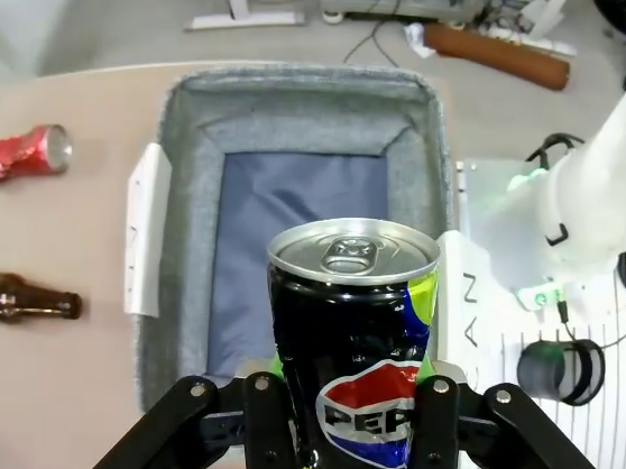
The estimated depth of the black can at [353, 323] from the camera is 10.5 centimeters.
distance from the red can at [19, 154] to the black can at [353, 323] is roughly 46.4 centimeters
The distance between the lens and the red can at [19, 154] is 38.1 centimeters.
The camera sees pixel [356, 38] at a depth of 134.2 centimeters.
